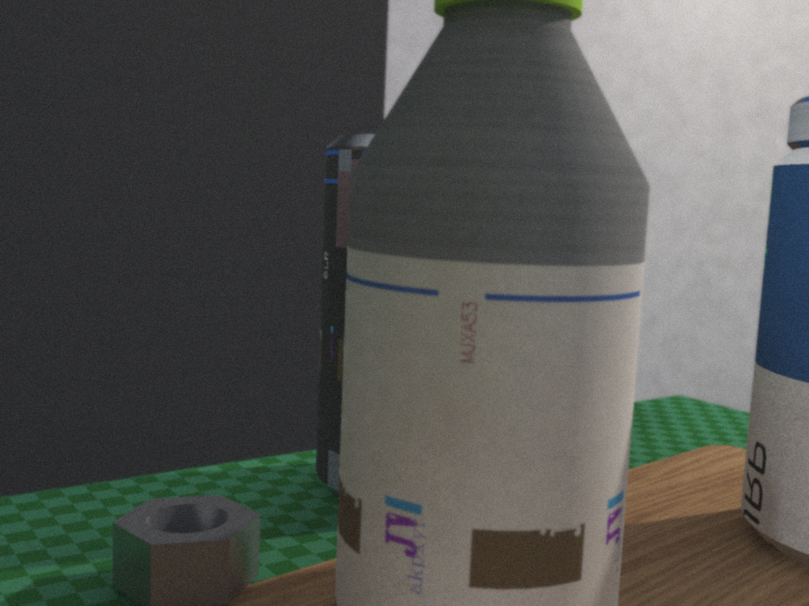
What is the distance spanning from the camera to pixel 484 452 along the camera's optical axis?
0.163 m

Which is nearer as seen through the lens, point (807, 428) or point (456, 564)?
point (456, 564)

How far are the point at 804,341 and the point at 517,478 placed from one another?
0.130 meters

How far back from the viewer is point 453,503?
16.5 cm

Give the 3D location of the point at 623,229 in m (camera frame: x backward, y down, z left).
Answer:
(-0.167, -0.014, -0.041)

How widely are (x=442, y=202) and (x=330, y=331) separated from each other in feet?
0.471

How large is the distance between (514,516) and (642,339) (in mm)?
2980

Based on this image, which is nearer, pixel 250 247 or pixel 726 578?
pixel 726 578

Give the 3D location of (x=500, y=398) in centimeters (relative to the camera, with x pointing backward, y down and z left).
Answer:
(-16.1, 1.7, -1.7)

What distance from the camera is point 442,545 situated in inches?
6.55

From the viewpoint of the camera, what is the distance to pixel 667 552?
26.6cm

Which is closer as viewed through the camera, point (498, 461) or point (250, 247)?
point (498, 461)

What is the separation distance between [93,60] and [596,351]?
525mm

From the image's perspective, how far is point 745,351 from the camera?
3059 mm

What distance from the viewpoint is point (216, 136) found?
25.78 inches

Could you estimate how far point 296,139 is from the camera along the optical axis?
693 millimetres

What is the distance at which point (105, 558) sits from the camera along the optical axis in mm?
249
